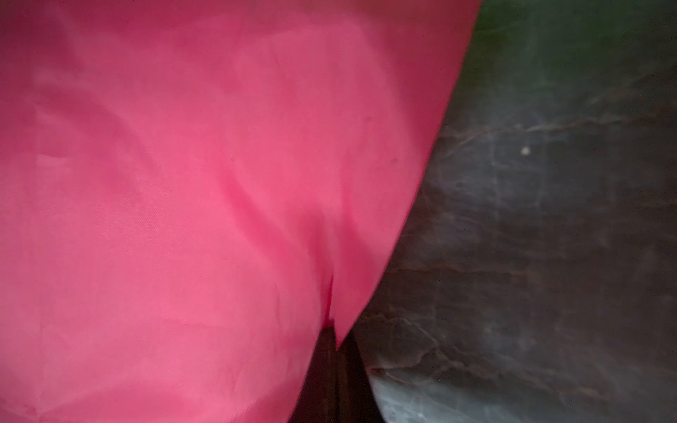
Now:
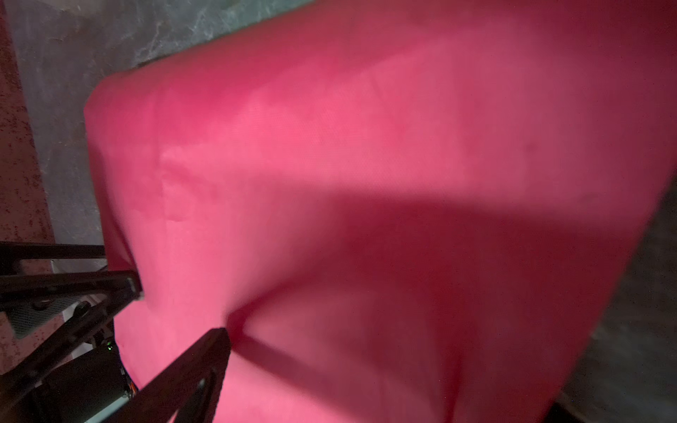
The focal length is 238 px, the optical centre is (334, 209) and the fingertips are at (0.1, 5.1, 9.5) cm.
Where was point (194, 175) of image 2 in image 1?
[88, 104]
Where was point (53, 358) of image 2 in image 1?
out of view
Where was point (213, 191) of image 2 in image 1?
[115, 126]
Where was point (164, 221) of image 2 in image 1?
[32, 155]
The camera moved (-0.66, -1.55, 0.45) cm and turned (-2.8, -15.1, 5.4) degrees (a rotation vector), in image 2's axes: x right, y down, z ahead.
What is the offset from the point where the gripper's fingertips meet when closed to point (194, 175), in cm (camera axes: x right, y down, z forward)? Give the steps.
Match in image 1: (88, 104)
Lens distortion: small, but non-square pixels can throw off triangulation
Depth by eye: about 9.1 cm
Right of the camera = (x - centre x) * depth / focal length = (194 - 334) * 9.1 / 238 = -5.4 cm
Down from the camera = (y - centre y) * depth / focal length = (175 - 209) * 9.1 / 238 = -1.3 cm
From the fingertips = (right, down, depth) - fingertips = (-5.4, -1.3, 9.1) - (0.1, 5.1, 9.5) = (-5.5, -6.4, -0.4) cm
Between the fingers? no
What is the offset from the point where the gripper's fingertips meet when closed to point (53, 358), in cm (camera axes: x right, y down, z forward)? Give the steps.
Match in image 1: out of view, so can't triangulate
Depth by eye: about 11.5 cm
Right of the camera: about -13.6 cm
Down from the camera: about 6.8 cm
From the fingertips = (right, down, depth) - fingertips = (-13.6, 6.8, 11.5) - (0.1, 5.1, 9.5) = (-13.7, 1.7, 2.0) cm
Between the fingers? no
